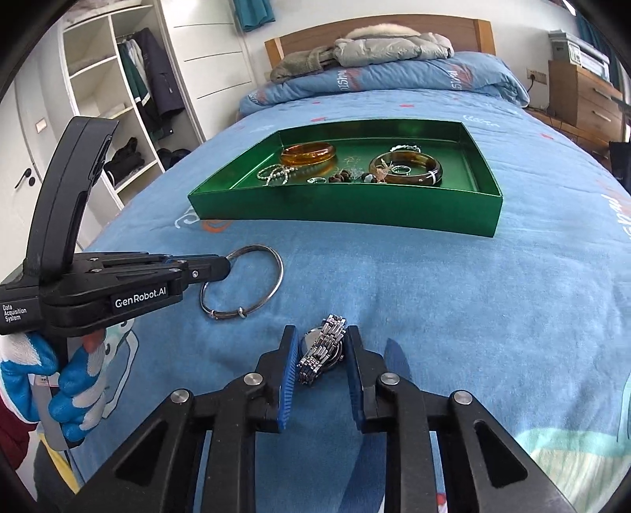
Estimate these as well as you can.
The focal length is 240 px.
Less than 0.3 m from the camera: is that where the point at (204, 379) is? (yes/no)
yes
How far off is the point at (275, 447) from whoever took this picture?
~0.091 m
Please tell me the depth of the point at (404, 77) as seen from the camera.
~0.817 m
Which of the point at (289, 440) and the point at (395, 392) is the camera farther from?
the point at (289, 440)
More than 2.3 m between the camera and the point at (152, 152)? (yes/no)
no
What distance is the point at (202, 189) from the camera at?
~0.255 m
